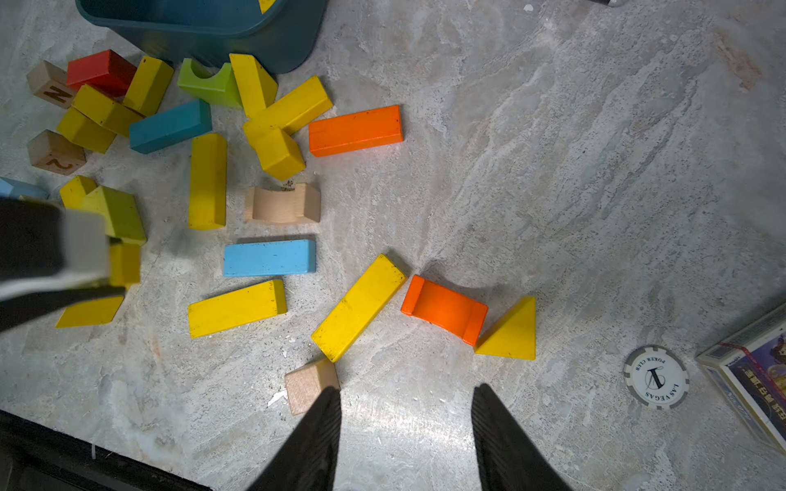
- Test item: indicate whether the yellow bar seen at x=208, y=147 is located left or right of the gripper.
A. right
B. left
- B
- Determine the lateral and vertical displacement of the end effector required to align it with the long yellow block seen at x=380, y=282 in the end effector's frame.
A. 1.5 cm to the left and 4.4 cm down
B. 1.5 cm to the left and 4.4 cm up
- A
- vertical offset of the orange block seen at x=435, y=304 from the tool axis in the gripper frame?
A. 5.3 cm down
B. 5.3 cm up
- A
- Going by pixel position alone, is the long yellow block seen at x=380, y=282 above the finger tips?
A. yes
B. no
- A
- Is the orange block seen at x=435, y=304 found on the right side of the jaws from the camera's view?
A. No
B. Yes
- B
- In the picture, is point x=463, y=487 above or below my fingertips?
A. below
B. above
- A
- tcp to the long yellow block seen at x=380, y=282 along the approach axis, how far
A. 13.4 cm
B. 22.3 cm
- A
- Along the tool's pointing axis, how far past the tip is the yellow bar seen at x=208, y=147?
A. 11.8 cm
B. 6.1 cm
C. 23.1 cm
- C
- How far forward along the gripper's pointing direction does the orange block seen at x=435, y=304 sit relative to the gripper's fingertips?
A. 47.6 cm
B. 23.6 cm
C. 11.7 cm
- C
